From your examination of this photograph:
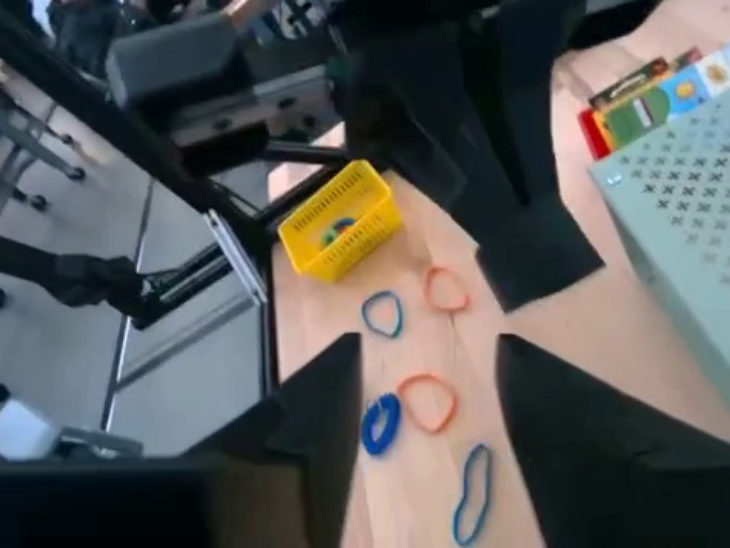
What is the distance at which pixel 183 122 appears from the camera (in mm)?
134

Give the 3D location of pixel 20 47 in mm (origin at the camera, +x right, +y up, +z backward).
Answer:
(-363, 239, -534)

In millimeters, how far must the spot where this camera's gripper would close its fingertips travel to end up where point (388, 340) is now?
440

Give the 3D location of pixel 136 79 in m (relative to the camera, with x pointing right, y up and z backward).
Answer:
(-0.054, 0.046, -0.118)

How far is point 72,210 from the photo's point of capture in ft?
14.187

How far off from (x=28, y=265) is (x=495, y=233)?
80.4 centimetres

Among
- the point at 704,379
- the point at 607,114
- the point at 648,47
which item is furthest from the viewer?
the point at 648,47

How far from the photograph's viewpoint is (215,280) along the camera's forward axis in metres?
0.816

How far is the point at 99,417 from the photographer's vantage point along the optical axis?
2361 millimetres

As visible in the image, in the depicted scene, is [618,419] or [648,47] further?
[648,47]

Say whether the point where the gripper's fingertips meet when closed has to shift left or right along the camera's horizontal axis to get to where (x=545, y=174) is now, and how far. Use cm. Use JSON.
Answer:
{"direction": "right", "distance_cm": 3.4}

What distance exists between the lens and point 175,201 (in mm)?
3175

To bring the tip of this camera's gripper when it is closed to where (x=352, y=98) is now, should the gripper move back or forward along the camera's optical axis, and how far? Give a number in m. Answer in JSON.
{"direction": "forward", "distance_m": 0.024}

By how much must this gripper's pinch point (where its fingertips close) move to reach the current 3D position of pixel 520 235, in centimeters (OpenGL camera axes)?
(2.7, 2.8, -2.4)

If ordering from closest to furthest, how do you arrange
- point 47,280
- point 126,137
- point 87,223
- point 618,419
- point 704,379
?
point 618,419
point 704,379
point 126,137
point 47,280
point 87,223

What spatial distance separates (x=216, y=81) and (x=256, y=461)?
0.322ft

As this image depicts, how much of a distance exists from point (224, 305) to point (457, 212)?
223.3 centimetres

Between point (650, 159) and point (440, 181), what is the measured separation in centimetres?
24.1

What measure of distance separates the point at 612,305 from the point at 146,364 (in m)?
2.360

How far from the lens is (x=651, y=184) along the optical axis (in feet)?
1.007

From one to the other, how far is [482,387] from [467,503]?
10.0 cm

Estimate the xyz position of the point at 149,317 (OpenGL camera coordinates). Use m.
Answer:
(-0.365, -0.074, -0.858)

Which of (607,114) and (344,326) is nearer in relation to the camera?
(607,114)

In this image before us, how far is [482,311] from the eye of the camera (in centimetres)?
49.5

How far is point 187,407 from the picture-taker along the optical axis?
2.025 meters

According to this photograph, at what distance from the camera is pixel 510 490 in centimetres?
39.1

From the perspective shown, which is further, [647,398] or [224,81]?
[647,398]
